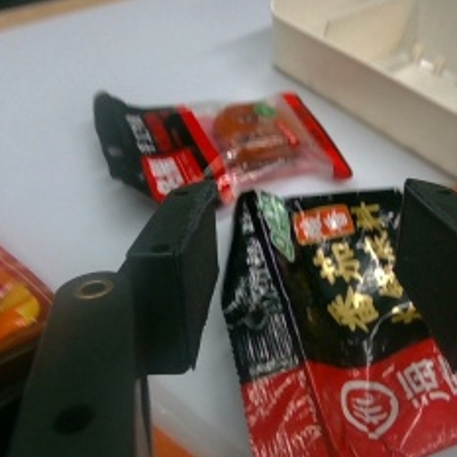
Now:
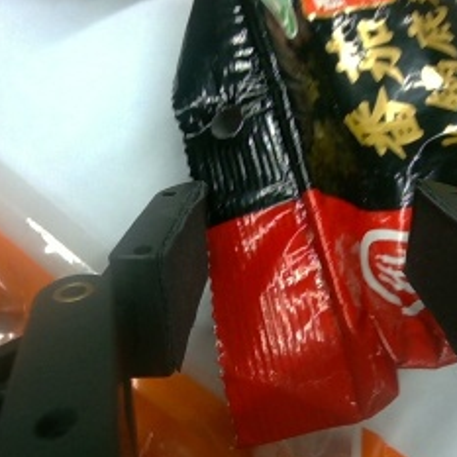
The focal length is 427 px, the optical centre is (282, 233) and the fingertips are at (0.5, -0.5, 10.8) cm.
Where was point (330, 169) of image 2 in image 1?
[318, 343]
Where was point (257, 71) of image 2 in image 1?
[270, 283]
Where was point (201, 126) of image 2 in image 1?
[238, 318]
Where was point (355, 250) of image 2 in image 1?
[337, 398]
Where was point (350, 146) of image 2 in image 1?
[331, 325]
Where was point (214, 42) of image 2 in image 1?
[244, 267]
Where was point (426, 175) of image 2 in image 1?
[381, 343]
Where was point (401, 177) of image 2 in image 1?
[366, 344]
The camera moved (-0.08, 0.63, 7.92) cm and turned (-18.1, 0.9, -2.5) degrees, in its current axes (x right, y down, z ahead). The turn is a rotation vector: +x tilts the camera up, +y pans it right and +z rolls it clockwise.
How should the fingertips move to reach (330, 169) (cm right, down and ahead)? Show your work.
In image 1: (318, 343)
Lens distortion: small
With the camera's turn undone = (318, 343) rotated by (18.1, -0.9, 2.5) degrees = (308, 207)
Disparity in y = 207 - 169 = 38 px
Pixels from centre = 207 - 233 = -26 px
Depth = (focal length × move down - pixels from centre × move ahead) / disparity = (427 × 0.63 - (-26) × 7.92) / 38 = (269.01 - (-205.92)) / 38 = 474.93 / 38 = 12.5 cm
Right of the camera = (x - centre x) × depth / focal length = (330 - 282) × 12.5 / 427 = 1.4 cm
Down from the camera = (y - centre y) × depth / focal length = (169 - 233) × 12.5 / 427 = -1.9 cm
From the fingertips = (right, down, depth) - fingertips = (1.4, -1.9, 12.5) - (0.5, -0.5, 10.8) = (0.9, -1.4, 1.7) cm
Would closing now pinch that exact spot? no
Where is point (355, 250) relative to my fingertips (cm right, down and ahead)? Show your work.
In image 1: (337, 398)
Lens distortion: small
With the camera's turn undone = (337, 398) rotated by (18.1, -0.9, 2.5) degrees = (323, 257)
Disparity in x = 323 - 355 = -32 px
Pixels from centre = 323 - 282 = 41 px
Depth = (focal length × move right - pixels from centre × move ahead) / disparity = (427 × (-0.08) - 41 × 7.92) / (-32) = (-34.16 - 324.72) / (-32) = -358.88 / (-32) = 11.2 cm
Right of the camera = (x - centre x) × depth / focal length = (355 - 282) × 11.2 / 427 = 1.9 cm
Down from the camera = (y - centre y) × depth / focal length = (250 - 233) × 11.2 / 427 = 0.4 cm
From the fingertips = (right, down, depth) - fingertips = (1.9, 0.4, 11.2) - (0.5, -0.5, 10.8) = (1.4, 0.9, 0.4) cm
Would closing now pinch that exact spot? yes
